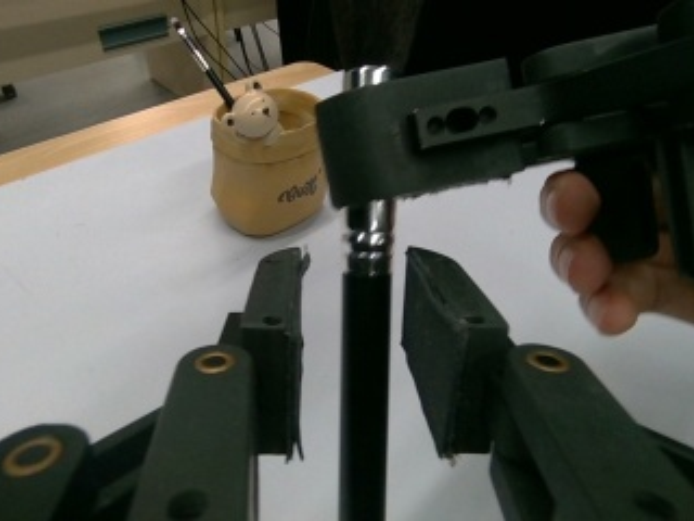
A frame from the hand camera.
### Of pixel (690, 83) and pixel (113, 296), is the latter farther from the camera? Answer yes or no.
yes

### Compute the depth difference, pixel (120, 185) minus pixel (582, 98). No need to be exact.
277 mm more distance.

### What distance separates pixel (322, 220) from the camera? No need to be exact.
Approximately 351 mm.

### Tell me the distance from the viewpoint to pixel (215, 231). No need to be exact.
Pixel (215, 231) sits about 334 mm away.

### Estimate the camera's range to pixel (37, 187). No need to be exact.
Roughly 360 mm.

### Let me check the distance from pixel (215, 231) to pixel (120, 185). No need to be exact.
That's roughly 104 mm.

